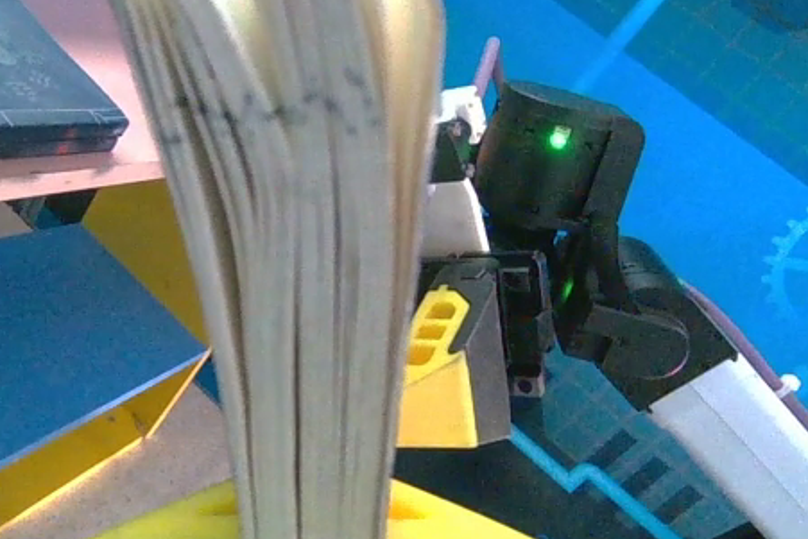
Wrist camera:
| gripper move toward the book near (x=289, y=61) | 0.2 cm to the left, 6.4 cm up, 2.3 cm back |
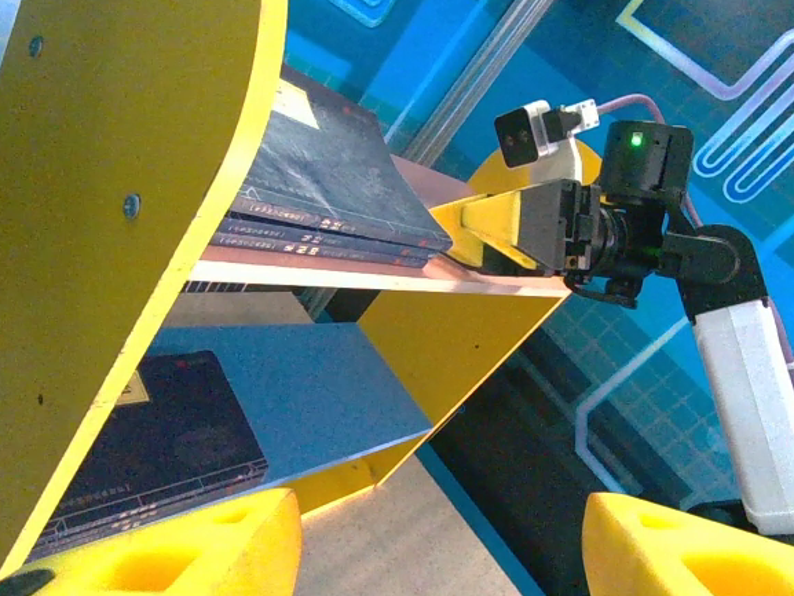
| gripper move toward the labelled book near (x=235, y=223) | 9.3 cm to the left, 0.4 cm up, 16.4 cm forward |
